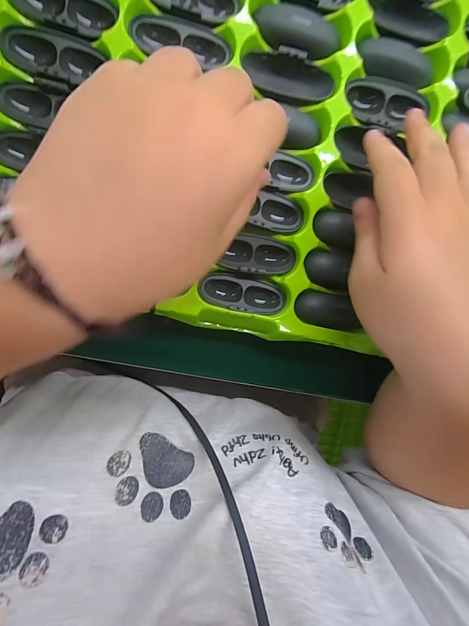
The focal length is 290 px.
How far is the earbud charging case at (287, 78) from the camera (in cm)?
21.0
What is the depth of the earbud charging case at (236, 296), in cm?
22.7
